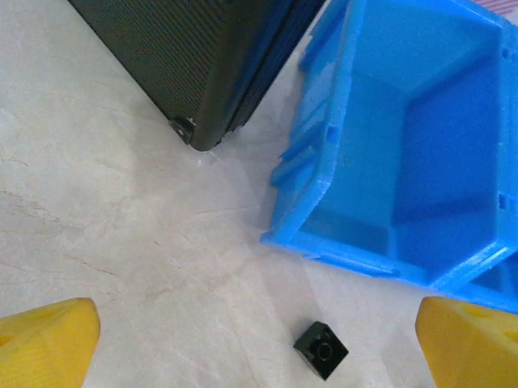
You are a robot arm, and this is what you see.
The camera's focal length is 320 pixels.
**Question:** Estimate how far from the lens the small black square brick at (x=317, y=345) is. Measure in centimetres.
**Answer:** 26.1

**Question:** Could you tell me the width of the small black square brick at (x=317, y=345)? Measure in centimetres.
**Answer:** 3.6

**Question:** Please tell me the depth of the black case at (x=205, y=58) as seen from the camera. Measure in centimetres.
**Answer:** 16.0

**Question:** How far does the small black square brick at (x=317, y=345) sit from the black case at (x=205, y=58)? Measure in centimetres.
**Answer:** 23.1

